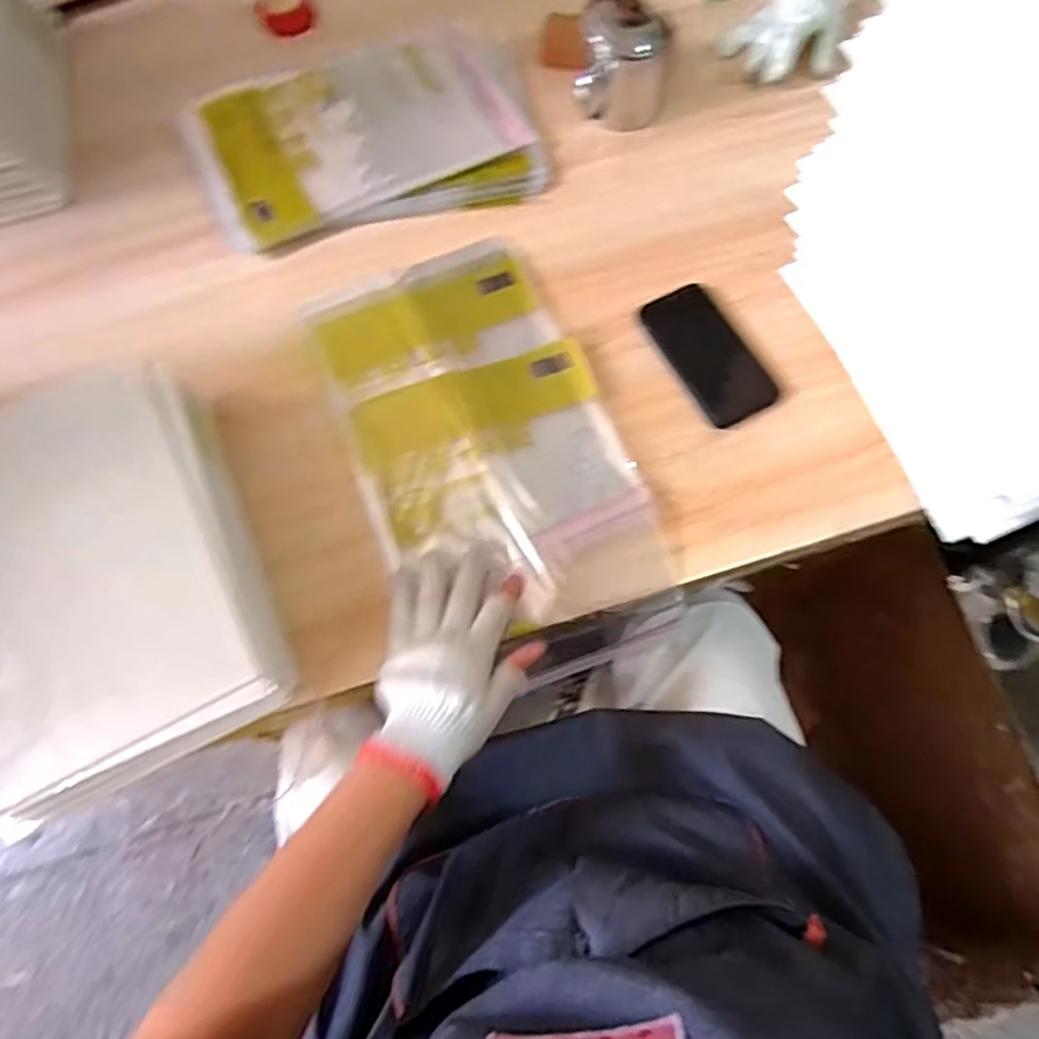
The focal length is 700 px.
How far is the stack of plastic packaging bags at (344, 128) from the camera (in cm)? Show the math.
Endpoints: (204, 182), (530, 103)
Physical span ≈ 36.3 cm
Span in pixels = √((530 - 204)² + (182 - 103)²) = 335 px
Distance = focal length × physical span / span in pixels = 700 × 36.3 / 335 = 75.9 cm
